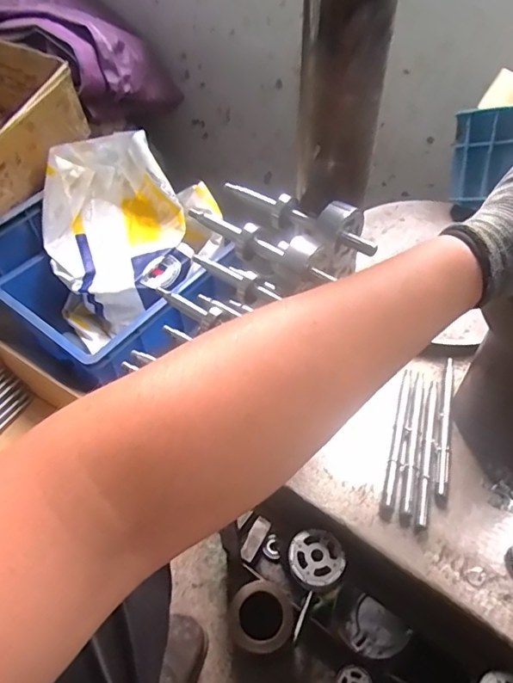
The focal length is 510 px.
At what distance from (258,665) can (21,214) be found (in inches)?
33.14

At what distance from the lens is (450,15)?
860 millimetres

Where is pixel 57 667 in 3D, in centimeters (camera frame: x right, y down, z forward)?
(-8.4, 13.8, 21.4)

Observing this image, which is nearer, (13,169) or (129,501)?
(129,501)

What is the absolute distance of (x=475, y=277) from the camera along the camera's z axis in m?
0.305

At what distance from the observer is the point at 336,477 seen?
1.621ft

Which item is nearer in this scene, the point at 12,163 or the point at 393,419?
the point at 393,419

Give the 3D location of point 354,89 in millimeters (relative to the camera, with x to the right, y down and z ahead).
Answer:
(71, -183, 367)

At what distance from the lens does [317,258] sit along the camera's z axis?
0.405 metres

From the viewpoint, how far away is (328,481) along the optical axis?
49.2 cm

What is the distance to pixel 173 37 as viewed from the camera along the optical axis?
1187mm

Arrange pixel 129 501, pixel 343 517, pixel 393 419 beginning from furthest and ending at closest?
pixel 393 419
pixel 343 517
pixel 129 501

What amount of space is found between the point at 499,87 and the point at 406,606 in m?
0.789

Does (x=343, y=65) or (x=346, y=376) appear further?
(x=343, y=65)

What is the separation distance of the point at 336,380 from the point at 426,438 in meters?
0.282

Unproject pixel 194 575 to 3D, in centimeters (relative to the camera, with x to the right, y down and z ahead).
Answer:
(-10.3, 39.4, 85.0)

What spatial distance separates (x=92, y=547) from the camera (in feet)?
0.685

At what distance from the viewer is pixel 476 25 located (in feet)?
2.829

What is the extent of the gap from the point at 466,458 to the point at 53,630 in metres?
0.415

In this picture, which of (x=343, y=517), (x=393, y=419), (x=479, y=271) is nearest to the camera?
(x=479, y=271)

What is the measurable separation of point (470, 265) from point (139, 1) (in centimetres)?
123.4

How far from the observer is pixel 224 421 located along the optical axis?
22.9cm

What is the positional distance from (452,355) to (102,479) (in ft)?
1.522
